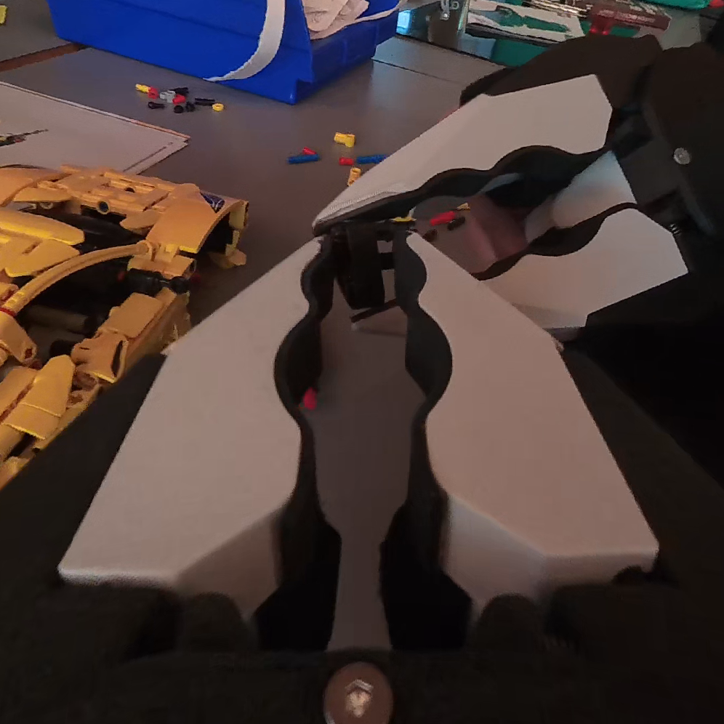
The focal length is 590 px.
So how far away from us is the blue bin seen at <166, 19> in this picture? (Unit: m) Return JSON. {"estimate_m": 0.480}
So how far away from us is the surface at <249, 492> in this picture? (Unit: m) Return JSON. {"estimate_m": 0.075}
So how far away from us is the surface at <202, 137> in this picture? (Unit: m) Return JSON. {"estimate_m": 0.430}
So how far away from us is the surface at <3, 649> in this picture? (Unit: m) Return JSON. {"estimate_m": 0.061}
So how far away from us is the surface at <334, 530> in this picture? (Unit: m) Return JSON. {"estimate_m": 0.218}
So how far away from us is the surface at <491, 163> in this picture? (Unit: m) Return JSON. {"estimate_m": 0.158}
